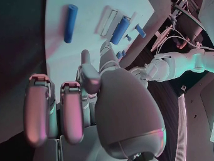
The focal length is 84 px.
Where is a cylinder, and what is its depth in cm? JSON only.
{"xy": [70, 22], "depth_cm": 10.4}
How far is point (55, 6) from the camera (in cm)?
8.5
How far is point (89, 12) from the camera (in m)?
0.130
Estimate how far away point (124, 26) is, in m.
0.177
